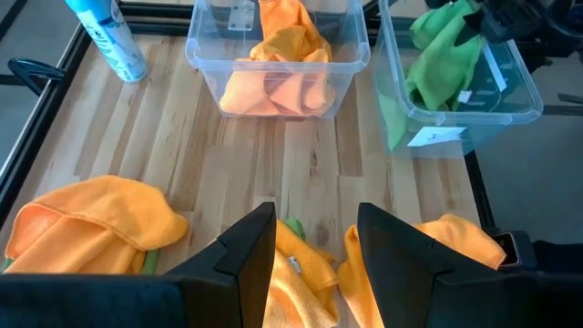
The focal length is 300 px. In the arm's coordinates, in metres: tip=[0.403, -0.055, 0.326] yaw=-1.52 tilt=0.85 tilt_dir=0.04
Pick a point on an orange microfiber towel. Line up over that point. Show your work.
Orange microfiber towel: pixel (87, 228)
Where the gripper would land: (299, 292)
Error right in the image ≈ -0.276 m
Error up in the image ≈ 0.078 m
Image right, in the arm's axes = (cos(yaw), sin(yaw)) = (cos(-1.52), sin(-1.52)) = (0.051, -0.999)
Image up, in the arm's axes = (-sin(yaw), cos(yaw)) = (0.999, 0.051)
Move = error right × image right + error up × image up = -0.276 × (0.051, -0.999) + 0.078 × (0.999, 0.051) = (0.064, 0.280) m
New position = tip + move = (0.403, -0.055) + (0.064, 0.280) = (0.467, 0.225) m
Length of the move = √(0.064² + 0.280²) = 0.287 m
Lined up to begin with (within 0.02 m)? 0.287 ≥ 0.02, so no
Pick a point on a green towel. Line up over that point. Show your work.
Green towel: pixel (440, 76)
Where the gripper would land: (299, 292)
Error right in the image ≈ 0.217 m
Error up in the image ≈ 0.300 m
Image right, in the arm's axes = (cos(yaw), sin(yaw)) = (cos(-1.52), sin(-1.52)) = (0.051, -0.999)
Image up, in the arm's axes = (-sin(yaw), cos(yaw)) = (0.999, 0.051)
Move = error right × image right + error up × image up = 0.217 × (0.051, -0.999) + 0.300 × (0.999, 0.051) = (0.311, -0.201) m
New position = tip + move = (0.403, -0.055) + (0.311, -0.201) = (0.714, -0.256) m
Length of the move = √(0.311² + (-0.201)²) = 0.370 m
Lined up to begin with (within 0.02 m)? 0.370 ≥ 0.02, so no
